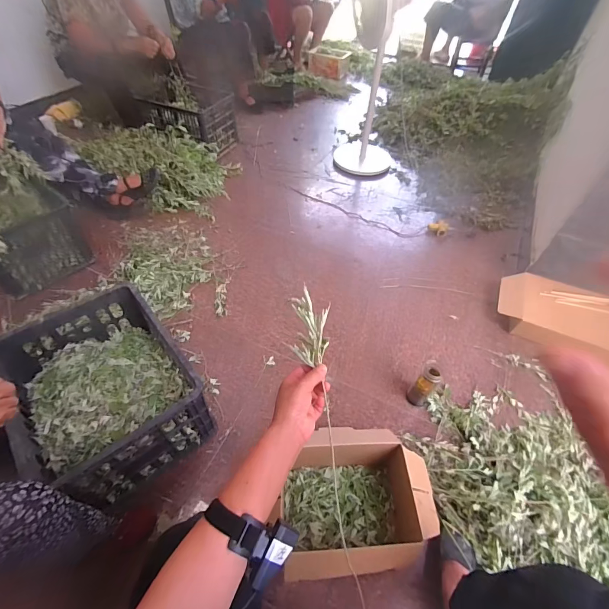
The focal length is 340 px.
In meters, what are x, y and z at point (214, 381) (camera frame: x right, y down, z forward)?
(-0.271, 0.235, 1.038)

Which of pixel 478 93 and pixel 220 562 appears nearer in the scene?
pixel 220 562

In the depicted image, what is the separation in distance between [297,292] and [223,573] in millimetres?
1003

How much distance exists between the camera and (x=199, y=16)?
81.21 inches

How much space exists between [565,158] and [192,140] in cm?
188.9

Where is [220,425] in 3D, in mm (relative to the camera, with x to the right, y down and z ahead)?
(-232, 338, 950)

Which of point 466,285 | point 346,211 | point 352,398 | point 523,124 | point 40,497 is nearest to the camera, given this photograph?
point 40,497

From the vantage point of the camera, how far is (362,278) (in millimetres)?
1349

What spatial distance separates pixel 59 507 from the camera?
51.2 cm

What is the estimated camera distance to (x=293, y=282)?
132.8 cm

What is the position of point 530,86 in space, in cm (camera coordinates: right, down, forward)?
(140.5, -135.0, 209.9)

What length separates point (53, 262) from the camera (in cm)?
122.7

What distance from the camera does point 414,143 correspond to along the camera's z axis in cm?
201.1

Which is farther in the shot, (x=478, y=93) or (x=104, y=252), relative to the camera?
(x=478, y=93)

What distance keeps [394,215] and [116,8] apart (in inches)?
62.26

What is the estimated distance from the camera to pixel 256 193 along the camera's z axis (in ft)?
5.508

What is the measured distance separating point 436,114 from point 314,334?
2.140 m

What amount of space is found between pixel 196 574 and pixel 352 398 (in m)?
0.751

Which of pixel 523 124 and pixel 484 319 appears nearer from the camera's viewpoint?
pixel 484 319

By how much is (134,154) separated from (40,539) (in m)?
1.542

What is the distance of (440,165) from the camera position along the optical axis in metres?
1.909

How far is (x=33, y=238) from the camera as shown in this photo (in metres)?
1.171

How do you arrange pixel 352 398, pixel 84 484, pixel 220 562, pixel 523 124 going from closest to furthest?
pixel 220 562, pixel 84 484, pixel 352 398, pixel 523 124
